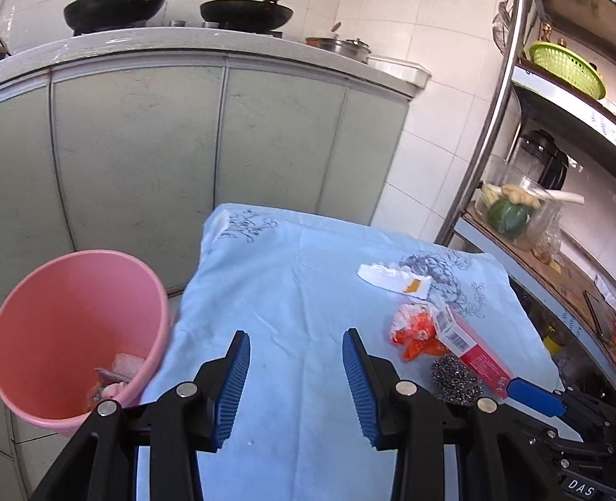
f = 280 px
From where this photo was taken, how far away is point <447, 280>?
39.8 centimeters
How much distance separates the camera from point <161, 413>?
6.0 centimeters
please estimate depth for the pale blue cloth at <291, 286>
31.4 centimeters
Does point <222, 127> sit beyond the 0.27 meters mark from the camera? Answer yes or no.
yes
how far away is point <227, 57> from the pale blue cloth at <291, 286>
54.4 centimeters
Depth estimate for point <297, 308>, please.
29.0 centimeters
